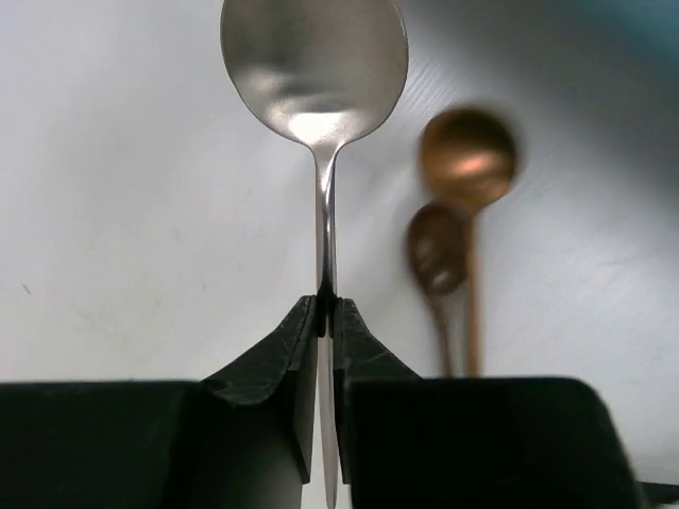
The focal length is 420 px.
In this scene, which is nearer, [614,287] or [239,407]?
[239,407]

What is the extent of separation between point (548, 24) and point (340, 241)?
14.3 centimetres

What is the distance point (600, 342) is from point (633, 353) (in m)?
0.017

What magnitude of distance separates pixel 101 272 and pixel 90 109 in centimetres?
9.8

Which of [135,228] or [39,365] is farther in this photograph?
[39,365]

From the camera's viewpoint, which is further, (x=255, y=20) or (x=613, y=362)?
(x=613, y=362)

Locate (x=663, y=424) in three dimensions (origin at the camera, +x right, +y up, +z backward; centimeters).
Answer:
(17.3, -9.1, -21.7)

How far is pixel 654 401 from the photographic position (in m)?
0.216

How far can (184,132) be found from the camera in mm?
233

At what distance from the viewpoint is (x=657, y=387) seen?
0.214m

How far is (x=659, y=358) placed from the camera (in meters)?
0.211

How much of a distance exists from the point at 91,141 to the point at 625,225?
11.58 inches

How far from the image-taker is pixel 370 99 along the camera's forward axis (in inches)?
4.95

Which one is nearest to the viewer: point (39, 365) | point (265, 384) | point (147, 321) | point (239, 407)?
point (239, 407)

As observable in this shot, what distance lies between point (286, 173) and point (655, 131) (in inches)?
7.06

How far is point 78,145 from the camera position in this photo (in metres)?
0.247

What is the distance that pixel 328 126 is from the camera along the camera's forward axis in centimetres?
13.1

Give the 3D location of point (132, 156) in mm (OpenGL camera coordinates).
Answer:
(-121, 57, -242)

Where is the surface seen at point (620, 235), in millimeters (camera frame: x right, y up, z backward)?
(139, 9, -203)

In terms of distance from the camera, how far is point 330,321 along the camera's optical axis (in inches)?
5.54

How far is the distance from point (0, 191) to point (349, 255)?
0.227 meters

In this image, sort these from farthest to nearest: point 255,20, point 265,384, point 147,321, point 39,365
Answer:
1. point 39,365
2. point 147,321
3. point 255,20
4. point 265,384

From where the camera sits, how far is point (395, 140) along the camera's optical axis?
21.3cm
